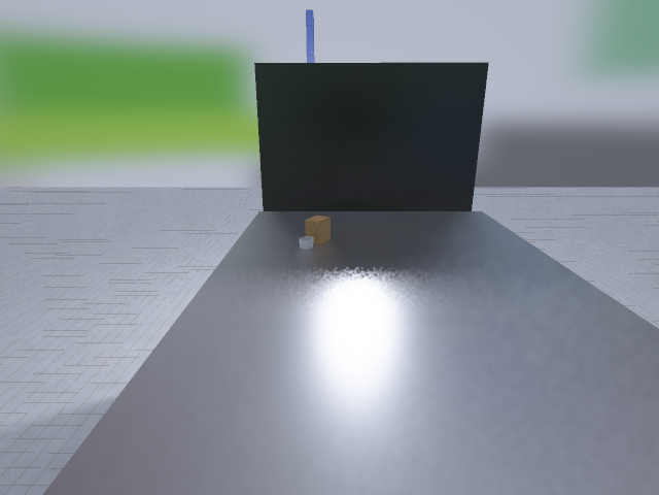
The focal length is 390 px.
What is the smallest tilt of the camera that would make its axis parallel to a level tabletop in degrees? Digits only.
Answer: 19
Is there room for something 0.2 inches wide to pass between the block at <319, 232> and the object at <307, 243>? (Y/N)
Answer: Y
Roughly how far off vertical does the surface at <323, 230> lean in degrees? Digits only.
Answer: 0
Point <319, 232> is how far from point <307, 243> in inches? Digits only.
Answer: 1.9
